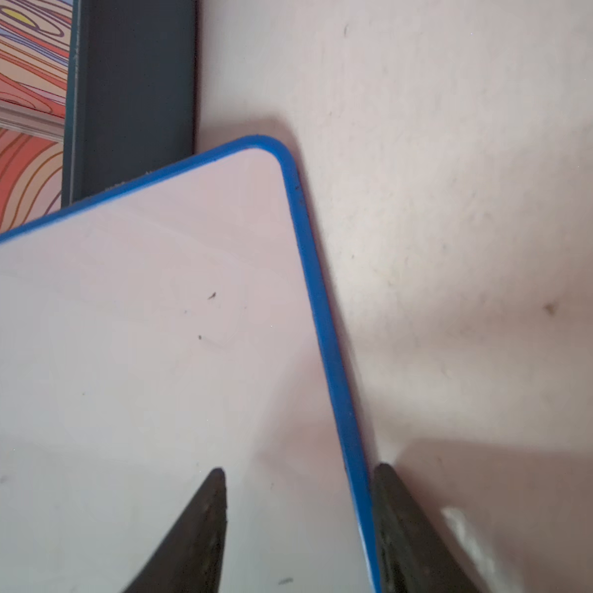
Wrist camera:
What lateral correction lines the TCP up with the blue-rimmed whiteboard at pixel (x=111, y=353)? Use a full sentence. Measured sideways from the fingers, the position of the blue-rimmed whiteboard is 78 millimeters to the left.
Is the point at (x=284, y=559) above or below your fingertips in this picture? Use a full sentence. In the picture, the point at (x=284, y=559) is below the fingertips.
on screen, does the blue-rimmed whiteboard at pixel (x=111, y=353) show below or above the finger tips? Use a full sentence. In the photo, the blue-rimmed whiteboard at pixel (x=111, y=353) is above the finger tips.
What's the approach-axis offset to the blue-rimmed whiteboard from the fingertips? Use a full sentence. The remaining forward travel before the fingers are even with the blue-rimmed whiteboard is 48 millimeters.
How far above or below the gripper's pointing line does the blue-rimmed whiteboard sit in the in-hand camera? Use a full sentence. Aligning the fingers with the blue-rimmed whiteboard, as seen in the wrist camera, takes a vertical move of 9 millimeters up.
